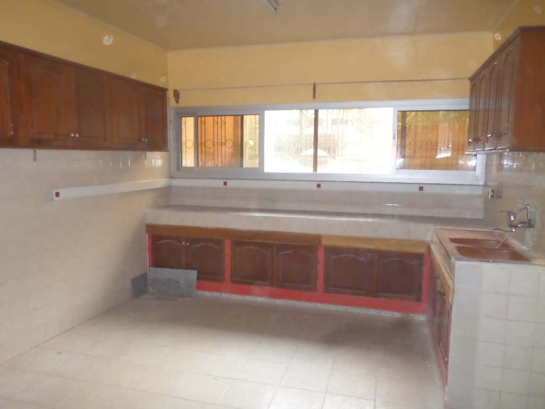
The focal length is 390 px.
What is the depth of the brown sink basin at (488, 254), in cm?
254.6
